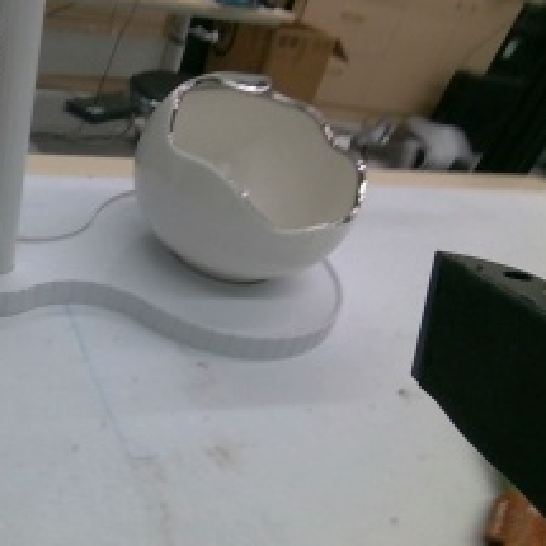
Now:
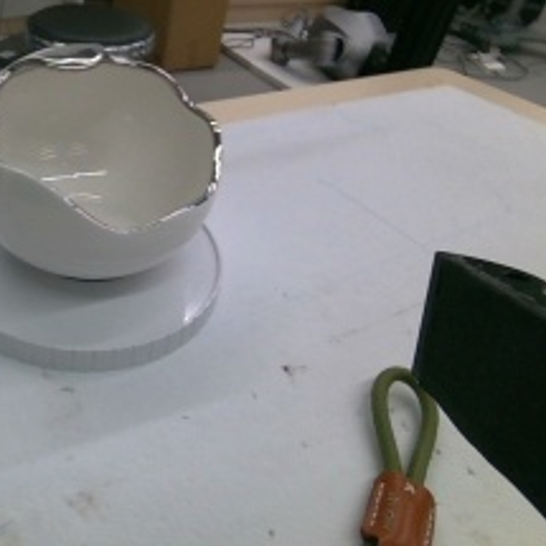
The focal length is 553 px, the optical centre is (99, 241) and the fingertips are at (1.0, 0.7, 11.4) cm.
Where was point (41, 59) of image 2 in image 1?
[219, 79]
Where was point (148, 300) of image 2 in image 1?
[275, 306]
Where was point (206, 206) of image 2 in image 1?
[346, 229]
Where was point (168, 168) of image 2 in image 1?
[308, 195]
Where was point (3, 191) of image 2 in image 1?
[171, 181]
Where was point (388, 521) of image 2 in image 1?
[512, 532]
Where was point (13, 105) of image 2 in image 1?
[192, 111]
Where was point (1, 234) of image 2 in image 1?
[157, 222]
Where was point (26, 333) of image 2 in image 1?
[172, 308]
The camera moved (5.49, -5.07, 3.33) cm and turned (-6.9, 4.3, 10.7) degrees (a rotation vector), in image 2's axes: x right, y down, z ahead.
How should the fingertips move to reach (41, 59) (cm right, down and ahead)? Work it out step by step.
Match in image 1: (219, 79)
Lens distortion: small
With the camera's turn undone = (219, 79) rotated by (6.9, -4.3, -10.7) degrees = (141, -10)
Shift in x = 141 - 41 = 100 px
Pixels from centre = 141 - 99 = 42 px
Depth = (focal length * move right - pixels from centre * move ahead) / shift = (553 * 5.49 - 42 * 3.33) / 100 = (3035.97 - 139.86) / 100 = 2896.11 / 100 = 29.0 cm
Right of the camera = (x - centre x) * depth / focal length = (41 - 99) * 29.0 / 553 = -3.0 cm
Down from the camera = (y - centre y) * depth / focal length = (59 - 241) * 29.0 / 553 = -9.5 cm
Offset = (right, down, depth) - fingertips = (-3.0, -9.5, 29.0) - (1.0, 0.7, 11.4) = (-4.0, -10.2, 17.6) cm
Between the fingers? no
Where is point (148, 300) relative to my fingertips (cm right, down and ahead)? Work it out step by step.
Match in image 1: (275, 306)
Lens distortion: small
With the camera's turn undone = (275, 306) rotated by (6.9, -4.3, -10.7) degrees = (233, 210)
Shift in y = 210 - 300 = -90 px
Pixels from centre = 210 - 241 = -31 px
Depth = (focal length * move down - pixels from centre * move ahead) / shift = (553 * (-5.07) - (-31) * 3.33) / (-90) = (-2803.71 - (-103.23)) / (-90) = -2700.48 / (-90) = 30.0 cm
Right of the camera = (x - centre x) * depth / focal length = (148 - 99) * 30.0 / 553 = 2.7 cm
Down from the camera = (y - centre y) * depth / focal length = (300 - 241) * 30.0 / 553 = 3.2 cm
Offset = (right, down, depth) - fingertips = (2.7, 3.2, 30.0) - (1.0, 0.7, 11.4) = (1.7, 2.5, 18.6) cm
Between the fingers? no
